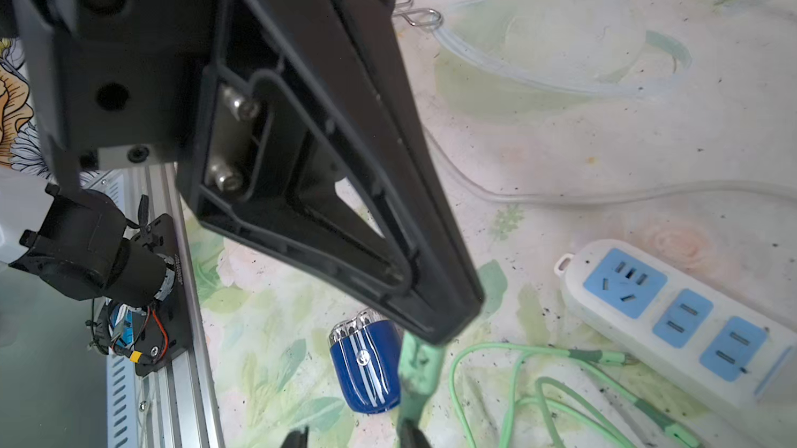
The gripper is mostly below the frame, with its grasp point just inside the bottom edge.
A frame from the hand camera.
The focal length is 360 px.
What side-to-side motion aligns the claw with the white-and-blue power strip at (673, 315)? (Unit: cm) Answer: 18.9 centimetres right
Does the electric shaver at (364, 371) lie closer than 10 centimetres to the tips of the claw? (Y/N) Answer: N
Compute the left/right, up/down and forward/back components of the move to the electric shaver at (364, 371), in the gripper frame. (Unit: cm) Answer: 0.6 centimetres right / 11.3 centimetres down / 13.6 centimetres forward
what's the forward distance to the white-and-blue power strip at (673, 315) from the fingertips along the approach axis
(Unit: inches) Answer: 4.4 inches
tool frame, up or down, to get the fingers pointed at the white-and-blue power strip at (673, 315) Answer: down
